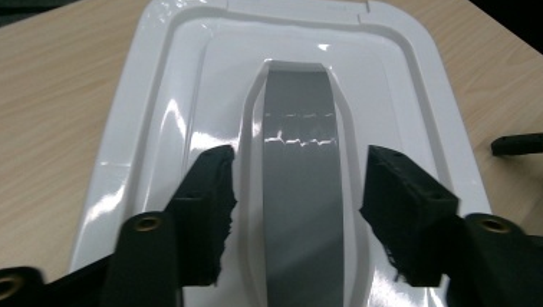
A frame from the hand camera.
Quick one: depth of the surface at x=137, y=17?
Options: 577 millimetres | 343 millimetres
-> 343 millimetres
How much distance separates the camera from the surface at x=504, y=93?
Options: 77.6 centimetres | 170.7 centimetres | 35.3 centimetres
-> 35.3 centimetres
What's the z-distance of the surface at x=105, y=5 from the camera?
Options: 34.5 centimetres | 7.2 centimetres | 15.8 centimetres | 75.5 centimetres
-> 34.5 centimetres
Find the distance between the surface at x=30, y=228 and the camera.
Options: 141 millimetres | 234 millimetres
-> 234 millimetres
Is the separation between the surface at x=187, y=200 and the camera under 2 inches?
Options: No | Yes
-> No
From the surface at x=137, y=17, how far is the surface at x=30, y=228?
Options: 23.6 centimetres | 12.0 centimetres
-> 23.6 centimetres
